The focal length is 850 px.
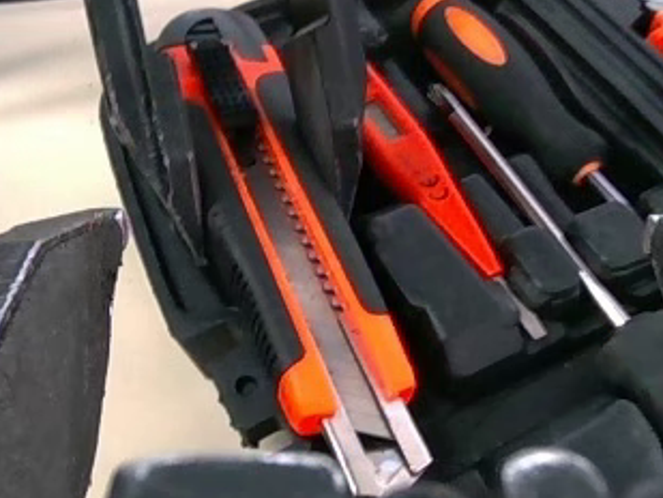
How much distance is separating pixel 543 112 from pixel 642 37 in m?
0.06

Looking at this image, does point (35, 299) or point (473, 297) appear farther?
point (473, 297)

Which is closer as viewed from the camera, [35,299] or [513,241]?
[35,299]

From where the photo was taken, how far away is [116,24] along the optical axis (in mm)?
201

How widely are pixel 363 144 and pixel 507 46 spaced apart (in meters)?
0.06

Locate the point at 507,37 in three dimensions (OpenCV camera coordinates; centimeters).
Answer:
(5.5, -6.5, 26.3)

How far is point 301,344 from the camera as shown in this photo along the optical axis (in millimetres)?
191

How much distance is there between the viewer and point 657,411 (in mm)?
194

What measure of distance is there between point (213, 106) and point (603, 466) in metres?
0.13

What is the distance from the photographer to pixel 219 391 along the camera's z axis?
0.19 meters

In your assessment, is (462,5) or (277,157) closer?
(277,157)

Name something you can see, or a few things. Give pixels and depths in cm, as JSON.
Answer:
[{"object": "long screwdriver", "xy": [503, 89], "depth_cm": 25.3}]

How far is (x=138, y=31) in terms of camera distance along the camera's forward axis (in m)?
0.20

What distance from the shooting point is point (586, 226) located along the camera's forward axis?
22.2 centimetres

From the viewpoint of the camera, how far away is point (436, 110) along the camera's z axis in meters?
0.26

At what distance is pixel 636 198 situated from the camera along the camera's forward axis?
0.771ft

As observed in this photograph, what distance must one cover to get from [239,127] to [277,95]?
18mm

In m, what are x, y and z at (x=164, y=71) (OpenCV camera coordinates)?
(-0.041, -0.043, 0.208)
